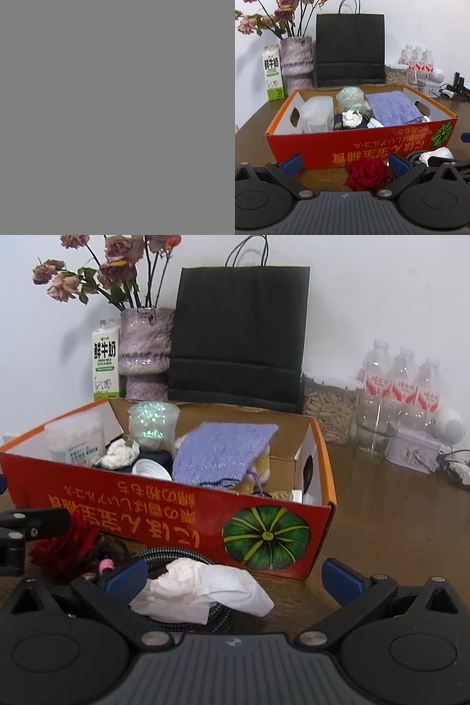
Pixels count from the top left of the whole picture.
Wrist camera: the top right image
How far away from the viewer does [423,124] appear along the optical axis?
185 millimetres

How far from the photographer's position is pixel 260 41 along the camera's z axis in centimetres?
45.1

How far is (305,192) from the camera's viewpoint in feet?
0.19

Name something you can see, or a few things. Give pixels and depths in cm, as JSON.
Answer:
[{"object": "red rose", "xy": [367, 174], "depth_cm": 15.3}]

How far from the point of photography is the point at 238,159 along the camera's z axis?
0.620 ft

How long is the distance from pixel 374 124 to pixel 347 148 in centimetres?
7.7

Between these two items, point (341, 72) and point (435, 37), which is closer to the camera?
point (341, 72)

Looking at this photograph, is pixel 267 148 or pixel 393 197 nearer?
pixel 393 197

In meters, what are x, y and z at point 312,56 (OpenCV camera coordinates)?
(-0.154, -0.243, 0.476)

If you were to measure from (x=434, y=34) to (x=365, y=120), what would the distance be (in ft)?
2.22

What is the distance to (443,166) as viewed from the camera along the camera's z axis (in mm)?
79

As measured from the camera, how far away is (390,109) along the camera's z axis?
0.27 meters

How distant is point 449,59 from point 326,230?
91.3 centimetres

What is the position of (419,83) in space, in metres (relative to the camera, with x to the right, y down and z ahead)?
(0.288, -0.144, 0.514)

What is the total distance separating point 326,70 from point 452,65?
0.75 meters

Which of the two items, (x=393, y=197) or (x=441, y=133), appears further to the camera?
(x=441, y=133)

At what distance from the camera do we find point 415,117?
237mm

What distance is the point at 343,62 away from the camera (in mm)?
465
